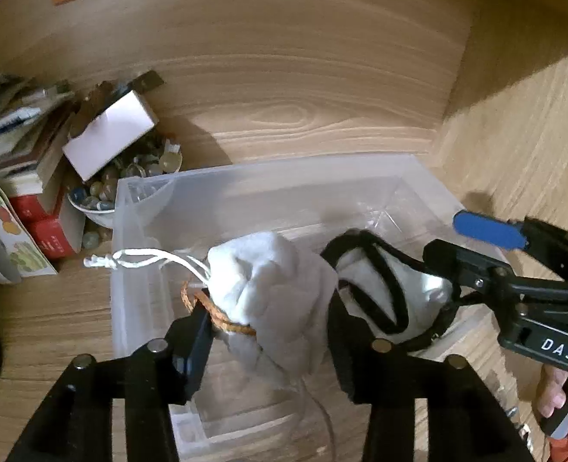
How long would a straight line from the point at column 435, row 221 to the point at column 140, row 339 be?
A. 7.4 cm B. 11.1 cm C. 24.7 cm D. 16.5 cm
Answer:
C
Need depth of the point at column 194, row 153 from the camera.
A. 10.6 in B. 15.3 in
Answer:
A
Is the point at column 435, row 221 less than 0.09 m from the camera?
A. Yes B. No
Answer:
B
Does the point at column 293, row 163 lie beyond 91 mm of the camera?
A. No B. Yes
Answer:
B
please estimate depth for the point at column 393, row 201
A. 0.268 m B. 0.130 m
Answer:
A
